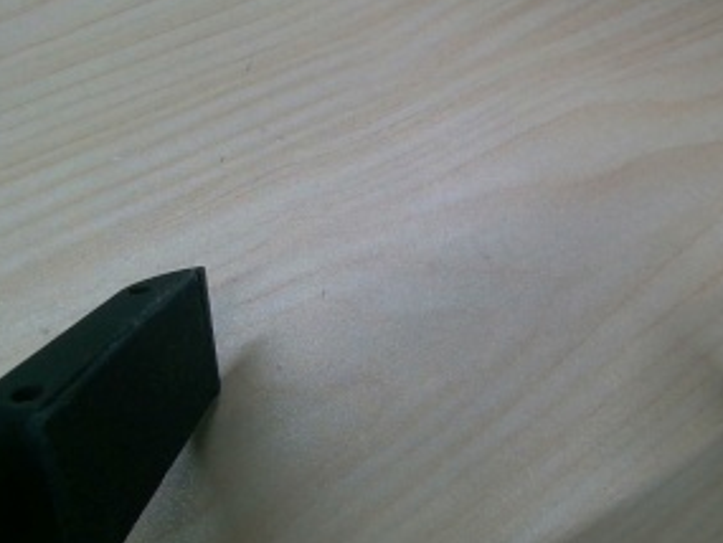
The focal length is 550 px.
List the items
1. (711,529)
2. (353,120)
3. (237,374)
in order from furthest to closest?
(353,120), (237,374), (711,529)

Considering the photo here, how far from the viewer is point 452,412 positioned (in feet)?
0.31

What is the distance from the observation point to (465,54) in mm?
131

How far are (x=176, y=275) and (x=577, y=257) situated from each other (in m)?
0.07

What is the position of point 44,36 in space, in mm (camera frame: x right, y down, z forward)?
(-79, -59, 148)

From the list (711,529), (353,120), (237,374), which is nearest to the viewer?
(711,529)

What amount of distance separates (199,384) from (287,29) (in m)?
0.10

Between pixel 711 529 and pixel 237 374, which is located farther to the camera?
pixel 237 374

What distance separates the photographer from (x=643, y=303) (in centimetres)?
9.8

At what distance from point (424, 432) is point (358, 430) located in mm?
11

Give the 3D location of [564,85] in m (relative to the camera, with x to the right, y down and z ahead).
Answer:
(0.047, -0.044, 0.123)

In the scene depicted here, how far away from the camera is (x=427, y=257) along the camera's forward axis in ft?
0.36

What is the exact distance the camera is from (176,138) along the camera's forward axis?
129mm

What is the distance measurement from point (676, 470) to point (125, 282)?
0.11 metres

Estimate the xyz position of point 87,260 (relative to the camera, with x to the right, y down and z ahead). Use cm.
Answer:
(-5.4, -0.2, 11.8)

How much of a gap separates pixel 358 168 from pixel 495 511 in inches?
2.85

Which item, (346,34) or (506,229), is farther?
(346,34)

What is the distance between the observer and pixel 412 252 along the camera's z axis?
109mm

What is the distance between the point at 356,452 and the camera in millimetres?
94

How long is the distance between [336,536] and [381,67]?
10.1 cm

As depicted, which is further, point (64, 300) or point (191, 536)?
point (64, 300)

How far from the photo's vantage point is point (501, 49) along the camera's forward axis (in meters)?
0.13

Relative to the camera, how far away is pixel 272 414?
9.9 cm
